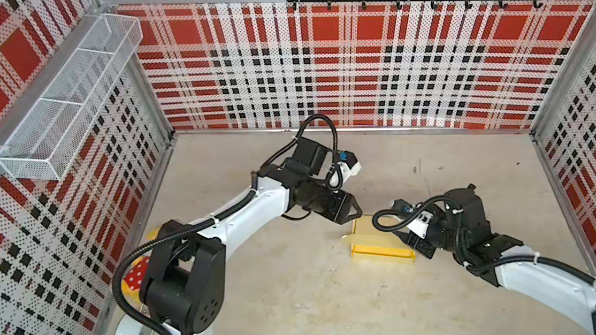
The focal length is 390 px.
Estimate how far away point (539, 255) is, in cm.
57.4
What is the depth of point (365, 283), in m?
0.92
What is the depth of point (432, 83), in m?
1.16
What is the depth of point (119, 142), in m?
1.02
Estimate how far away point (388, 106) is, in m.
1.24
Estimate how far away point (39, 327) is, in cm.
74.3
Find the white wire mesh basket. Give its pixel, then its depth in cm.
(75, 95), 78.1 cm
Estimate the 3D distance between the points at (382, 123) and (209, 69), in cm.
55.4
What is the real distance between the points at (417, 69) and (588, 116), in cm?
46.9
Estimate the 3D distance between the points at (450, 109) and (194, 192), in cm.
81.1
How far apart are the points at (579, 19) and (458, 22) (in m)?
0.30
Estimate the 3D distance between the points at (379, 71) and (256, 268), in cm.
63.6
